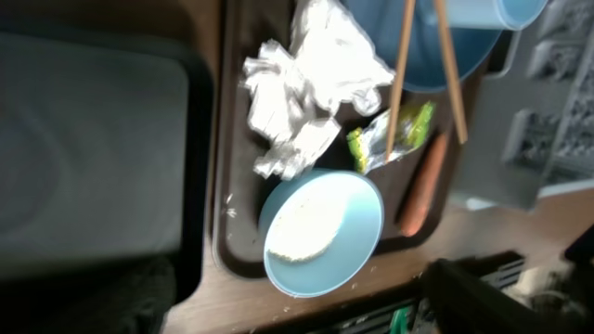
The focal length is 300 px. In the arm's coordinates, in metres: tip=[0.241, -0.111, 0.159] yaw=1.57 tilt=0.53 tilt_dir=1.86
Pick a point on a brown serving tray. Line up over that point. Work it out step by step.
Brown serving tray: pixel (256, 18)
Where the gripper would land: (197, 158)
Error right in the picture ≈ 0.055 m
Error up in the picture ≈ 0.099 m
Picture right, in the arm's axes = (cos(yaw), sin(yaw)) = (cos(1.57), sin(1.57)) = (0.001, 1.000)
Picture up, in the arm's axes = (-sin(yaw), cos(yaw)) = (-1.000, 0.001)
Move = error right × picture right + error up × picture up = 0.055 × (0.001, 1.000) + 0.099 × (-1.000, 0.001) = (-0.099, 0.055) m
New position = tip + move = (0.241, -0.111) + (-0.099, 0.055) = (0.142, -0.056) m
Distance to move = √((-0.099)² + 0.055²) = 0.113 m
Lined up before the move (within 0.02 m)? 0.113 ≥ 0.02, so no
